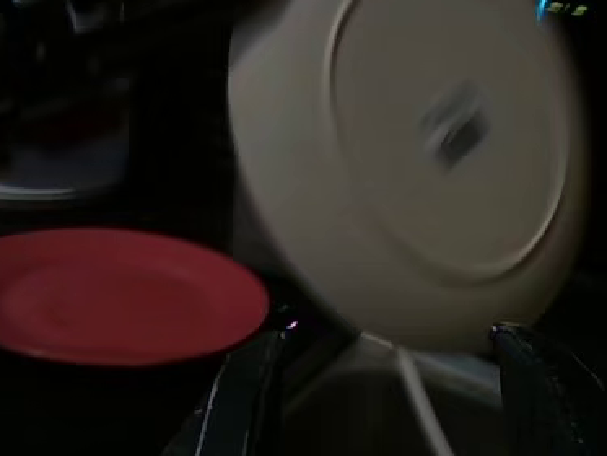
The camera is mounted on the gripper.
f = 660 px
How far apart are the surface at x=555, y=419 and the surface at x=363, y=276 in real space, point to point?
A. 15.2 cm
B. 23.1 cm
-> A
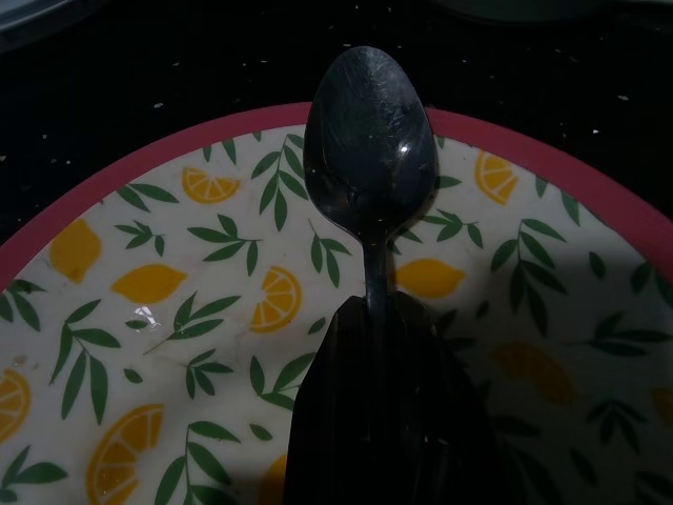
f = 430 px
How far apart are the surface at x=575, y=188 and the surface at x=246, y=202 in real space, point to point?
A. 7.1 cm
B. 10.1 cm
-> B
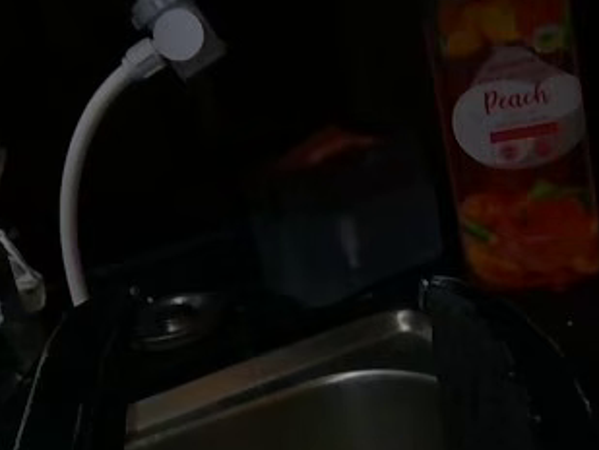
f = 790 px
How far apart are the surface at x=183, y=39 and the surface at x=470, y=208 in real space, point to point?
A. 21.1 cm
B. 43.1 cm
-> A
